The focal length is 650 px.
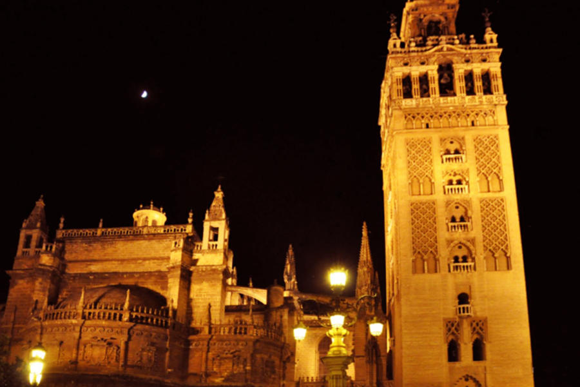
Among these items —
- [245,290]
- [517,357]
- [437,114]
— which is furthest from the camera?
[245,290]

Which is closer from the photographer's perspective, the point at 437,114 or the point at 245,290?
the point at 437,114

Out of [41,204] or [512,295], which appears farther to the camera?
[41,204]

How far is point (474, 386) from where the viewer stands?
32.8 metres

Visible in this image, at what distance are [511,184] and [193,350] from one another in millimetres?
20120

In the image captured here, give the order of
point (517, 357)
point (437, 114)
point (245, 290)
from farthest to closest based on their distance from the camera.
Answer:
1. point (245, 290)
2. point (437, 114)
3. point (517, 357)

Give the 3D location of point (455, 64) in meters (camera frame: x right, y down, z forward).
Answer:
(10.25, -7.98, 40.41)

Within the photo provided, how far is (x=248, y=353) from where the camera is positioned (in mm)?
35875

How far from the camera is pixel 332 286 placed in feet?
53.9

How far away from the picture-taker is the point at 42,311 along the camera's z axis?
34.9 meters

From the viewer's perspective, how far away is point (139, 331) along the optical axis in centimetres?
3438

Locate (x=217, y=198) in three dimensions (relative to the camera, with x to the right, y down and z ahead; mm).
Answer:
(-4631, 350, 41781)

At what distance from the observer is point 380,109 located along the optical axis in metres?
47.2

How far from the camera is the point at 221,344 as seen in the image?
1432 inches

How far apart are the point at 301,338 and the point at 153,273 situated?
2494 cm

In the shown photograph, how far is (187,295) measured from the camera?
39219mm

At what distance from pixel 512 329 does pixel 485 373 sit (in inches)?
103

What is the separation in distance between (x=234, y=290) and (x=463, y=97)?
2133 cm

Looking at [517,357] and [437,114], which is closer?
[517,357]

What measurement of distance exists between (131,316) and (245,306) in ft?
31.9

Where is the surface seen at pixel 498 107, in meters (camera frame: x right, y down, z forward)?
(12.23, -5.05, 38.38)

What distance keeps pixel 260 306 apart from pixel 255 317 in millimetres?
979

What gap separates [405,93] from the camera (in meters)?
40.5
